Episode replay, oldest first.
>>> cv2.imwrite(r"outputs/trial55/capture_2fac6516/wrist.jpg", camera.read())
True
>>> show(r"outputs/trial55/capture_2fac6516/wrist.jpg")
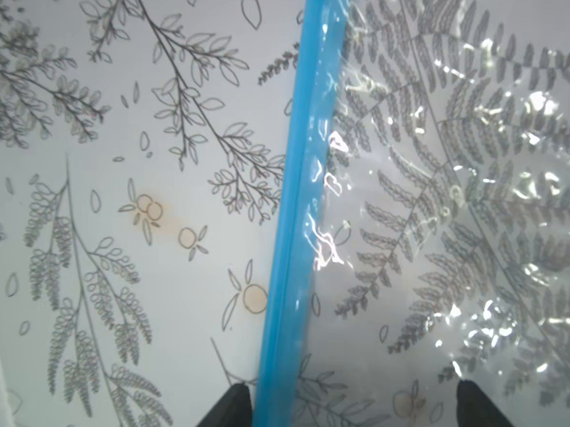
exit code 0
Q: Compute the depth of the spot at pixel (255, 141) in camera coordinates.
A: 10.9 cm
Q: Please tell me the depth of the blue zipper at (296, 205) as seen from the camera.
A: 10.6 cm
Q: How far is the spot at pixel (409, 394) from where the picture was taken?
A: 9.8 cm
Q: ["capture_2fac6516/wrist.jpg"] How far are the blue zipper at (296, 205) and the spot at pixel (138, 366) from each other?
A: 7.3 cm
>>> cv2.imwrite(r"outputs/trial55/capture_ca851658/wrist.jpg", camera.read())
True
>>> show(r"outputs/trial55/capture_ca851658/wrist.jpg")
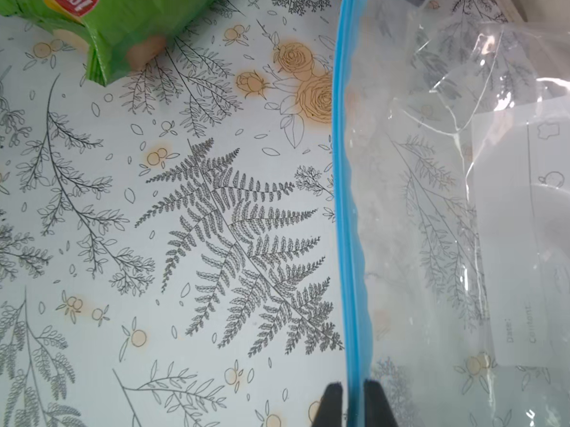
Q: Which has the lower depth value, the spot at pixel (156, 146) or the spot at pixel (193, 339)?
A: the spot at pixel (193, 339)
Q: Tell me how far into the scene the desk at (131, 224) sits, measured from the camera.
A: 22.7 cm
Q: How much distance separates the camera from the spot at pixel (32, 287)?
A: 22.1 cm
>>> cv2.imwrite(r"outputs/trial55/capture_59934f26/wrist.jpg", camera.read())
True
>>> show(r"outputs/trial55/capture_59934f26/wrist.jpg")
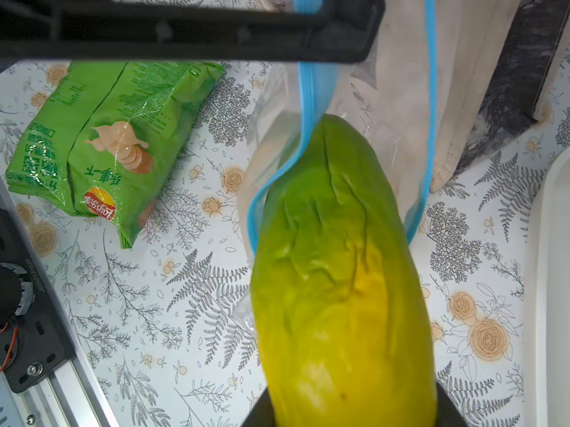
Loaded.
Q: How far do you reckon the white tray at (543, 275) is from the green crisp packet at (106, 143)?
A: 42.9 cm
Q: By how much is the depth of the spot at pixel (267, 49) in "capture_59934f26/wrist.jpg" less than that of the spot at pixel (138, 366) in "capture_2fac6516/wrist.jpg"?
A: 4.6 cm
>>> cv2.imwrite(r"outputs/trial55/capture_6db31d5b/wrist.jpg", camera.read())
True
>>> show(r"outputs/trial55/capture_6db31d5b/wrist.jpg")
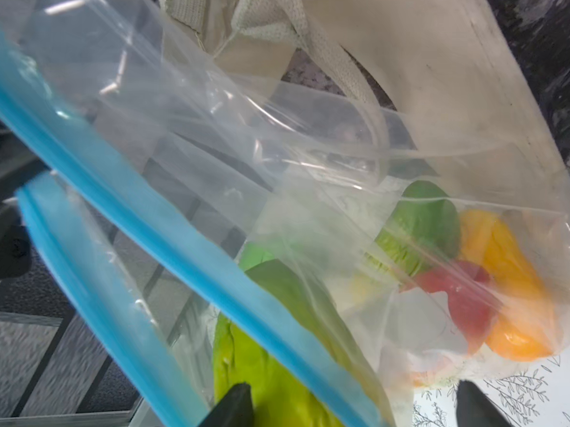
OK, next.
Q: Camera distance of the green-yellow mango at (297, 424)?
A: 8.2 cm
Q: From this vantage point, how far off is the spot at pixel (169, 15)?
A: 25.2 cm
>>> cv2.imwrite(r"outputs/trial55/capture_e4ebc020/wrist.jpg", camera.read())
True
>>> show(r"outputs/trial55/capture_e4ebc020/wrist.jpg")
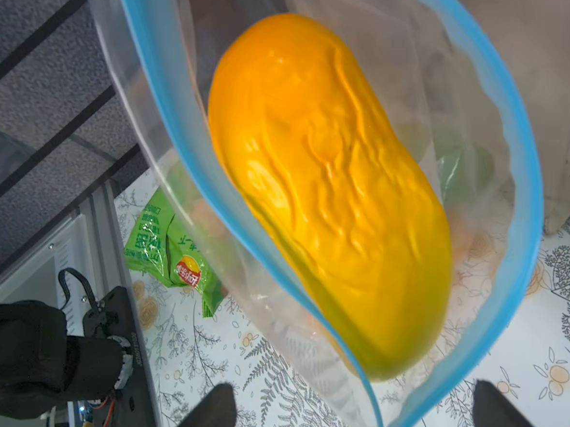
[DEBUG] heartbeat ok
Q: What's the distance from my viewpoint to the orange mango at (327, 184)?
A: 9.0 cm
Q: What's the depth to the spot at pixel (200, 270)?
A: 35.6 cm
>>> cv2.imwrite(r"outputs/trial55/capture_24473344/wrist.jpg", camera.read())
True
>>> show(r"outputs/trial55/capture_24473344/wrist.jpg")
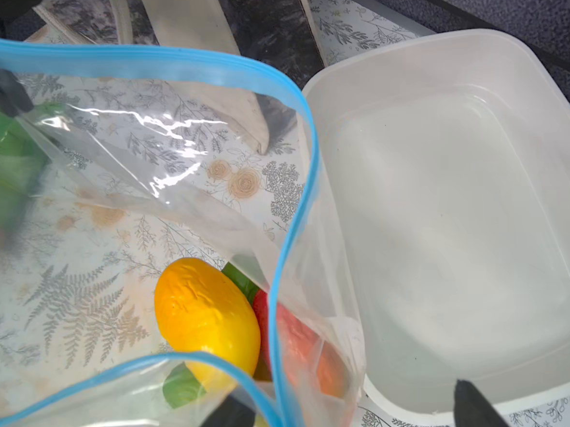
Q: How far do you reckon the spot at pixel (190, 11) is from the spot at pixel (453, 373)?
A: 42.0 cm
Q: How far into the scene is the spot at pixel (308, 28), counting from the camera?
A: 40.4 cm
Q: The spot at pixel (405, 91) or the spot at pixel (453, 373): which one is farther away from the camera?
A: the spot at pixel (405, 91)
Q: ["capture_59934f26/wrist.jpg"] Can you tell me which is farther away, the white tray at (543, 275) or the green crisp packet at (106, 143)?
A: the green crisp packet
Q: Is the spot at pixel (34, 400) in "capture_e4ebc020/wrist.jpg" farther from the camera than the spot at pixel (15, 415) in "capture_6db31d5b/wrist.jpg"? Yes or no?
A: no
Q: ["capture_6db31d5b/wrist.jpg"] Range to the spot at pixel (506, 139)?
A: 19.4 cm
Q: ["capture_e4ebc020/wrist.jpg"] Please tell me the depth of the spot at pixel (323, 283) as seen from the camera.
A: 9.2 cm
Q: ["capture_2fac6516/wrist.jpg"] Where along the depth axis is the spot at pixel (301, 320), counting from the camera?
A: 10.6 cm
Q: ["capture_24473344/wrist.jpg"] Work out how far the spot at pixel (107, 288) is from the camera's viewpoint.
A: 42.6 cm
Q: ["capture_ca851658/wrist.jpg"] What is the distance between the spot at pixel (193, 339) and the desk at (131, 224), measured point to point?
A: 7.9 cm
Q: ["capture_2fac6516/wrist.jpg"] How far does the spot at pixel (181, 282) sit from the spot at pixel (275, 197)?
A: 4.1 cm
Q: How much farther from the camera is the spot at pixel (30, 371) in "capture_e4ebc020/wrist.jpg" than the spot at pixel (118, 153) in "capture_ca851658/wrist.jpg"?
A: 9.4 cm
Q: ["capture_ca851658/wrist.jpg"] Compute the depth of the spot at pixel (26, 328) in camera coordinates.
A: 21.4 cm
